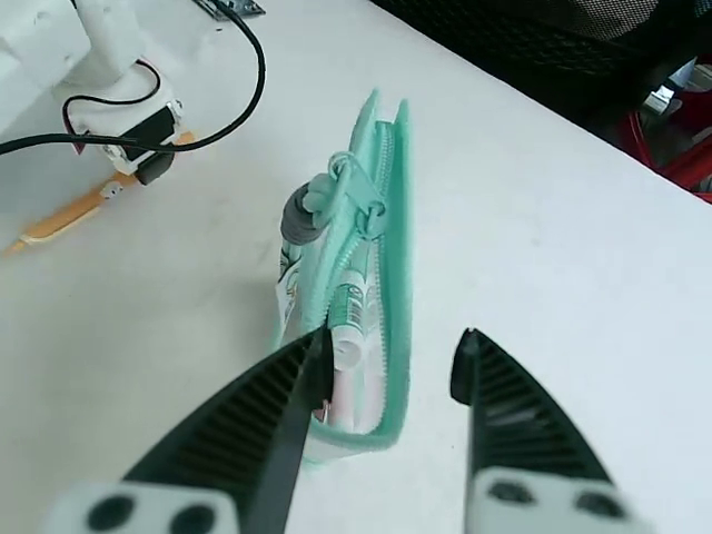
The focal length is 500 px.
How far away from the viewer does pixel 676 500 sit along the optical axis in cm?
36.2

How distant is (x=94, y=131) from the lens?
0.29 m

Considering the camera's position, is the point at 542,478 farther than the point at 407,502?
No

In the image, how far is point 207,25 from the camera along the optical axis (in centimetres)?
43.0

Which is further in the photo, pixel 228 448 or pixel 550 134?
pixel 550 134

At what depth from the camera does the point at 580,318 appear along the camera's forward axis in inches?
15.55

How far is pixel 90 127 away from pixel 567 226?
0.36 metres

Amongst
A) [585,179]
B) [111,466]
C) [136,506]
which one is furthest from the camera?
[585,179]

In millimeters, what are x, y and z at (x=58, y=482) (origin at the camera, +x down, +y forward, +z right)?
(132, 300, -173)

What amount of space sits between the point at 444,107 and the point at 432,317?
19.0 centimetres

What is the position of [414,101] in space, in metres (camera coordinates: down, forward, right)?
(-0.136, 0.439, 0.056)

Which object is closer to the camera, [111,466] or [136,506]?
[136,506]

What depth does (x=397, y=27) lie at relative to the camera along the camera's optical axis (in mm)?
464

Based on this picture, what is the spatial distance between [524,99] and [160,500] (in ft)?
1.52

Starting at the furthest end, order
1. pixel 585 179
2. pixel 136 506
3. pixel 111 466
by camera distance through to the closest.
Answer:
pixel 585 179, pixel 111 466, pixel 136 506

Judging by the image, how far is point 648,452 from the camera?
369 mm

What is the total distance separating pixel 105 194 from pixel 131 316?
0.09 m

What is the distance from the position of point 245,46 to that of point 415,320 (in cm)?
27.0

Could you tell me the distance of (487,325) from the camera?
38.0 cm

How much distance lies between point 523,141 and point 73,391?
39.4 centimetres

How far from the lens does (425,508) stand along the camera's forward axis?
1.083ft

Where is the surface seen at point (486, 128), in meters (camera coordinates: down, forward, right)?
(-0.114, 0.442, 0.120)

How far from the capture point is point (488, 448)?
8.9cm
